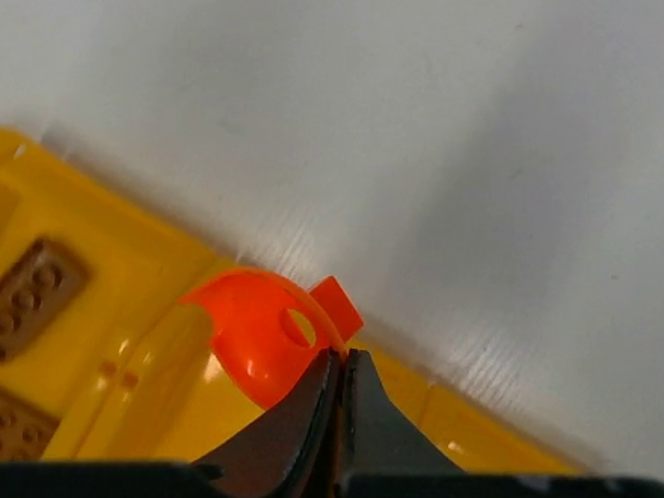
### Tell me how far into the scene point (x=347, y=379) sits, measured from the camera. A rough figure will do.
It's about 12 centimeters away.

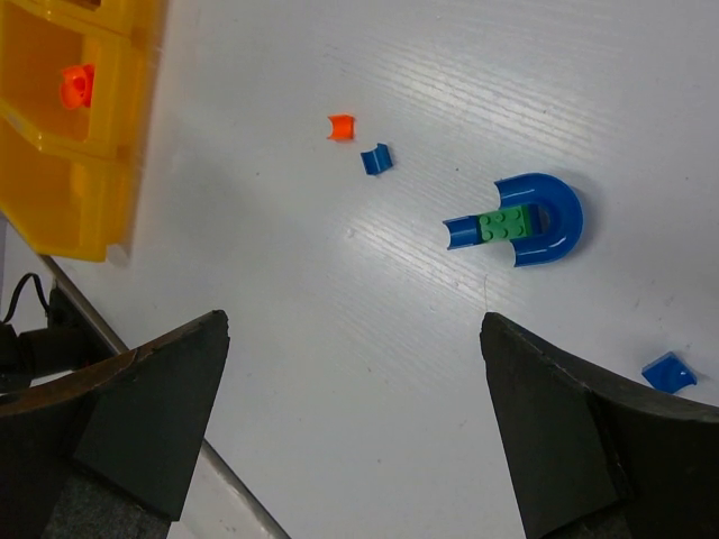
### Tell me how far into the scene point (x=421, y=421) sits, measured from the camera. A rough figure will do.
It's about 30 centimeters away.

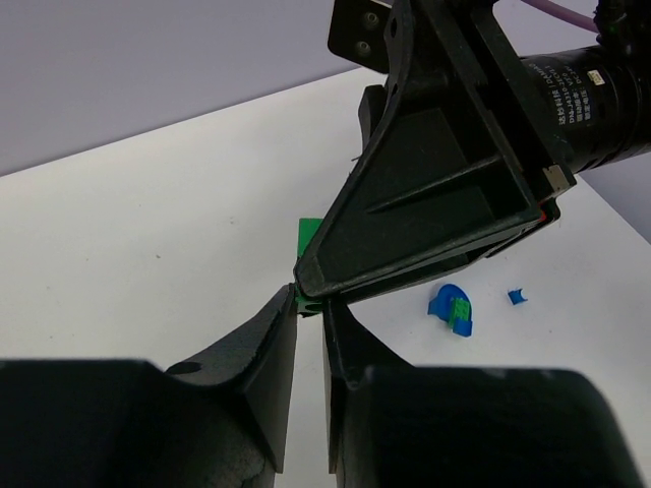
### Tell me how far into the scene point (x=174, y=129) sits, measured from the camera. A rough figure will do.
It's about 46 centimeters away.

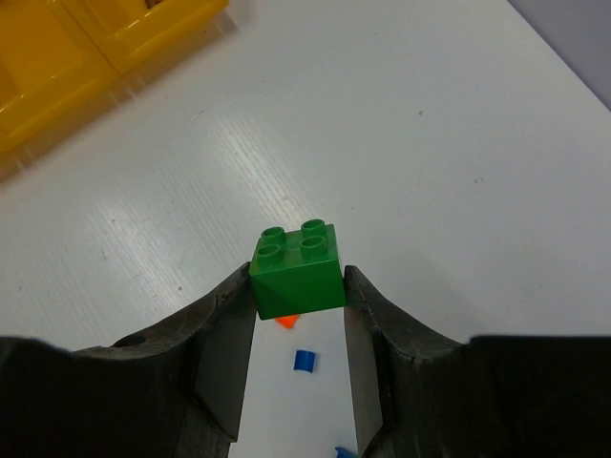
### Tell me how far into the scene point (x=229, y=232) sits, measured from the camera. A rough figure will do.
It's about 33 centimeters away.

